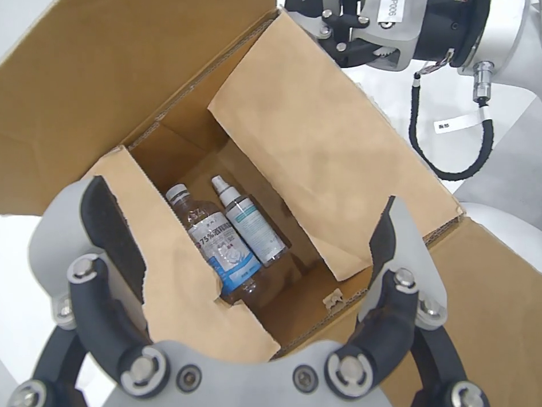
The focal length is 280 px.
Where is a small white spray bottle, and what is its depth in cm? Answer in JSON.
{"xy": [249, 224], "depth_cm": 36.2}
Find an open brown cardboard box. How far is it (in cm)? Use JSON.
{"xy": [323, 126], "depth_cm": 24.5}
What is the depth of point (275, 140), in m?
0.268
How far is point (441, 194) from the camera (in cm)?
21.4
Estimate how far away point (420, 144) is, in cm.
36.9
